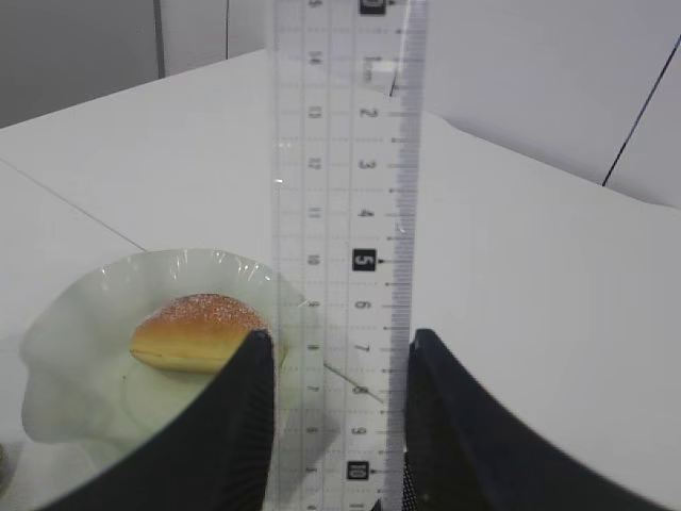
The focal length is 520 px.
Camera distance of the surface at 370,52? 0.097 m
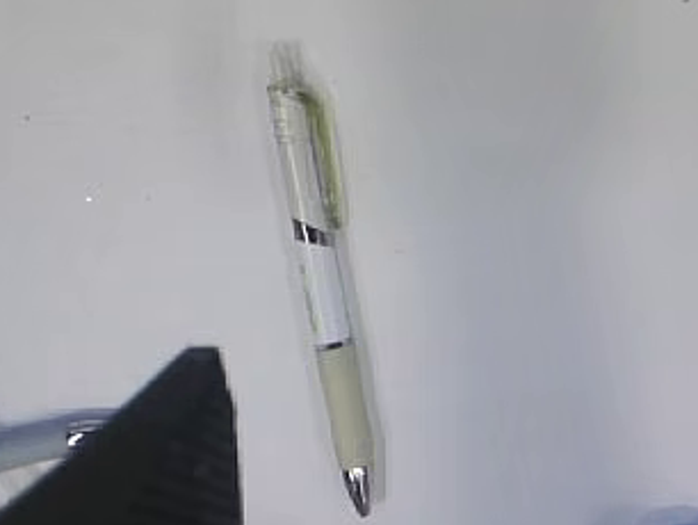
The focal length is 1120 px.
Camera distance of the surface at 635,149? 0.332 m
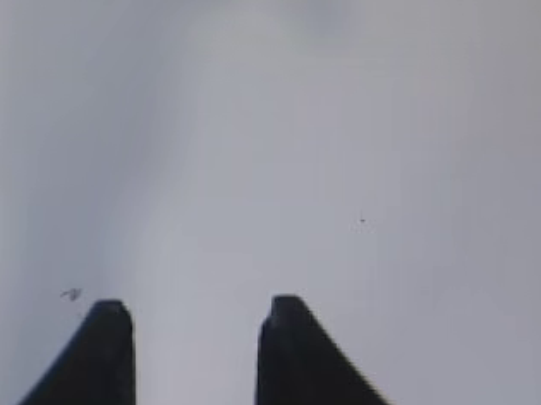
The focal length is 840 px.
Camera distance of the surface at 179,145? 0.342 m
